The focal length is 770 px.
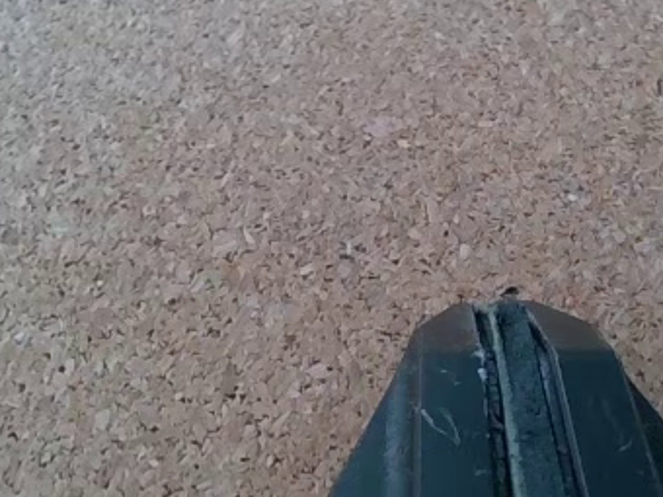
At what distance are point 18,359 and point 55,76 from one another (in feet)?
0.206

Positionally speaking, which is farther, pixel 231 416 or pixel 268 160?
pixel 268 160

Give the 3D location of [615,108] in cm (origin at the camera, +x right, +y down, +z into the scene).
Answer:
(5.0, -2.5, 13.1)

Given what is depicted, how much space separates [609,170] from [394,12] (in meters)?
0.057

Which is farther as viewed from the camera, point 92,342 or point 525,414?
point 92,342

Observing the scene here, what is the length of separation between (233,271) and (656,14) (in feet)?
0.312

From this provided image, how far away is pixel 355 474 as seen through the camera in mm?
76

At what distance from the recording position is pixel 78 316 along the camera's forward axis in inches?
4.75

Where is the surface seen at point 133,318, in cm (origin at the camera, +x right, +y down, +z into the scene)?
(-2.9, 1.1, 11.9)

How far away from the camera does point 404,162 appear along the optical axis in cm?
13.0

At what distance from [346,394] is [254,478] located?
0.016 metres

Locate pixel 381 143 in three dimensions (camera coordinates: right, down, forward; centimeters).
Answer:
(0.9, -1.8, 13.3)

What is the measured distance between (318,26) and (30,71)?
0.186 feet

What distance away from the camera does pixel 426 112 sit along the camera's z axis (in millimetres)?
136

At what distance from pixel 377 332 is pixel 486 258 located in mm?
21

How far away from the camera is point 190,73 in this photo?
0.151 metres

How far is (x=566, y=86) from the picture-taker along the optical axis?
0.444 feet

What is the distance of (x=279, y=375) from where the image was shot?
0.109m

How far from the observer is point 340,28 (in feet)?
0.502

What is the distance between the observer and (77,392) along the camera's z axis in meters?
0.113

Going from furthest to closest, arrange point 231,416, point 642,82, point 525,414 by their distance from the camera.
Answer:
point 642,82 → point 231,416 → point 525,414

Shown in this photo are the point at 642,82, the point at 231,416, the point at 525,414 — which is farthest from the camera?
the point at 642,82
